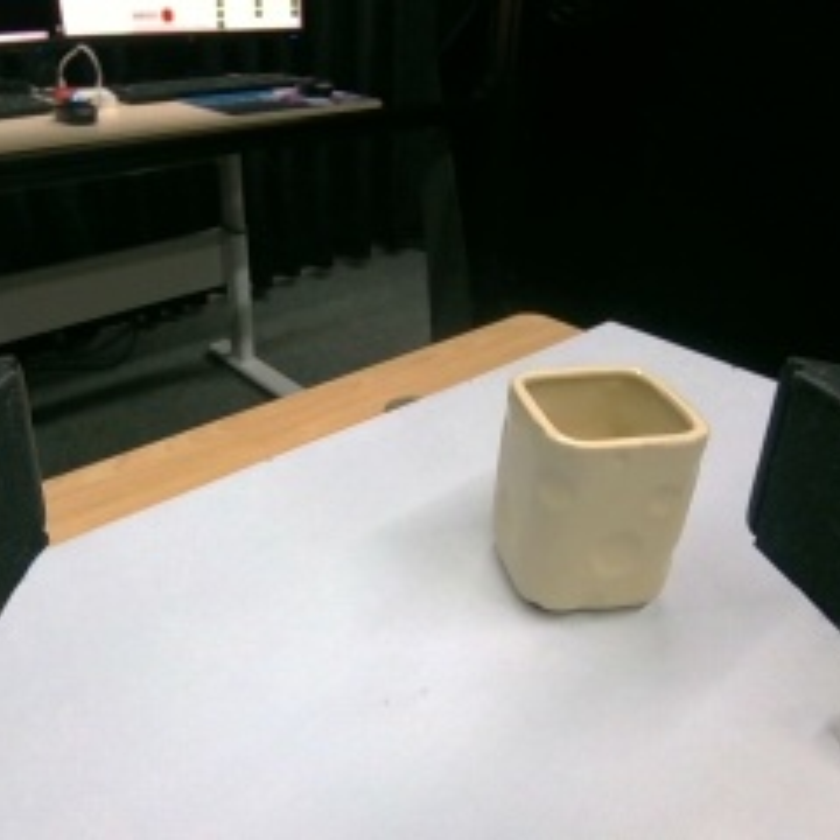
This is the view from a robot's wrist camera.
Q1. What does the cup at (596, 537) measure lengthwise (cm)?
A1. 12.9 cm

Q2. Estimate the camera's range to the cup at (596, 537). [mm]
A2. 371 mm

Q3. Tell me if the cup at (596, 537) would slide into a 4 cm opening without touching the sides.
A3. No

